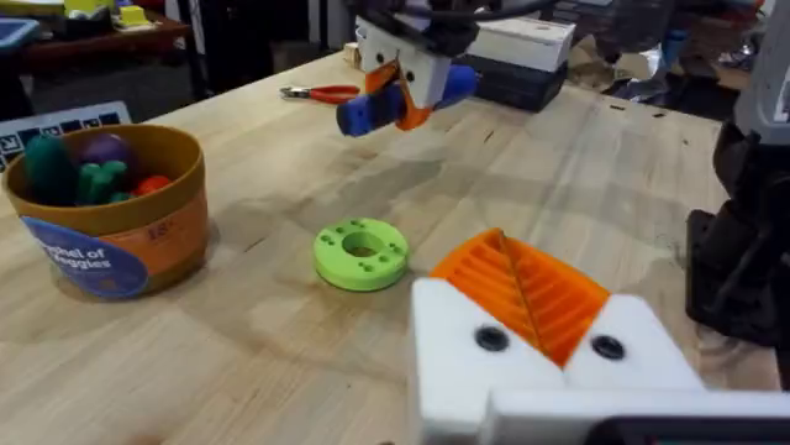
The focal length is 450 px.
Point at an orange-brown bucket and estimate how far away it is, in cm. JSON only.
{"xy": [125, 246], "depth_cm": 33.5}
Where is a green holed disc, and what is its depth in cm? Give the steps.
Position in the image: (361, 247)
Edges: (314, 254), (406, 254)
Size in pixels = 406 - 314 = 92 px
Real size ≈ 8.4 cm
Distance from the camera = focal length · real size / size in pixels = 450 · 8.4 / 92 = 41.1 cm
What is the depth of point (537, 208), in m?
0.534
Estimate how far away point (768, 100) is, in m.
0.342
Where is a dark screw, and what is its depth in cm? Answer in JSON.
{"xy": [491, 340], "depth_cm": 11.4}
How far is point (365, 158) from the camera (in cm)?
60.0
